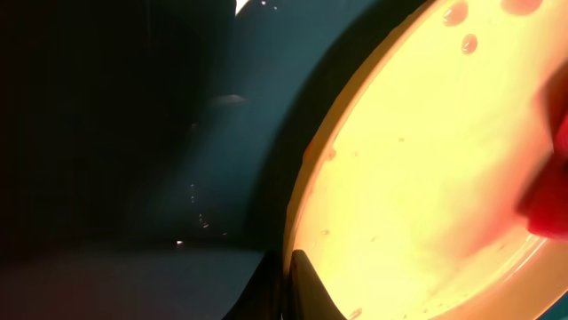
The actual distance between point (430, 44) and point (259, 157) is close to 6.6 centimeters.
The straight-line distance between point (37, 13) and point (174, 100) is 3.1 centimeters.
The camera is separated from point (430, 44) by 9.2 centimeters.
